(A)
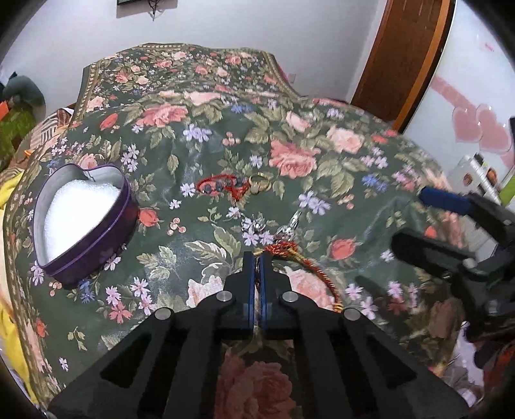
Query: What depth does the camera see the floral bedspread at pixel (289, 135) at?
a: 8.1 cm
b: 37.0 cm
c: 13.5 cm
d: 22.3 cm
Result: d: 22.3 cm
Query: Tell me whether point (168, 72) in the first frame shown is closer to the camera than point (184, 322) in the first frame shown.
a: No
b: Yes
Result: a: No
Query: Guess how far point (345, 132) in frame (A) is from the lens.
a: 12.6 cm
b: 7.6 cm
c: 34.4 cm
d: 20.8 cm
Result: d: 20.8 cm
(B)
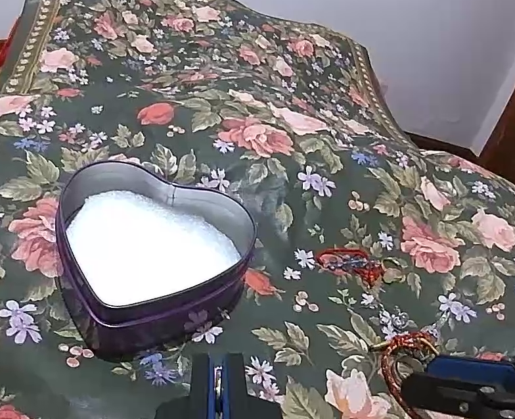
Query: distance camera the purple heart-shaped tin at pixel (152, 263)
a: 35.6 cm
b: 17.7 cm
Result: b: 17.7 cm
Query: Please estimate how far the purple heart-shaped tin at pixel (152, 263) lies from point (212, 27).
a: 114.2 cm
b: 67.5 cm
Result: b: 67.5 cm
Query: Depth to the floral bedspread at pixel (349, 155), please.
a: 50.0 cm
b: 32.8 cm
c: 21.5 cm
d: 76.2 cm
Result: b: 32.8 cm
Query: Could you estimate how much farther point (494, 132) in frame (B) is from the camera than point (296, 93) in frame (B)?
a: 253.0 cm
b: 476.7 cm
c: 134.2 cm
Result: c: 134.2 cm
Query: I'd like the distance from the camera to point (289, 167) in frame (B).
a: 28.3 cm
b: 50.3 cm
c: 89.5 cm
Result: a: 28.3 cm
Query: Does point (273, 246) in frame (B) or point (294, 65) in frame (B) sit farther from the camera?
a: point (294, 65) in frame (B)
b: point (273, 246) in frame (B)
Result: a: point (294, 65) in frame (B)
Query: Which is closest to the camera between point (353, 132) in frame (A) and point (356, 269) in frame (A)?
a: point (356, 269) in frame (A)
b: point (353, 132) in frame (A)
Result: a: point (356, 269) in frame (A)
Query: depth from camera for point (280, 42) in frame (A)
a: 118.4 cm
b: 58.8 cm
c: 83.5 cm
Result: a: 118.4 cm
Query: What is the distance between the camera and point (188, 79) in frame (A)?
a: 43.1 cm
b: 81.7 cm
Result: a: 43.1 cm
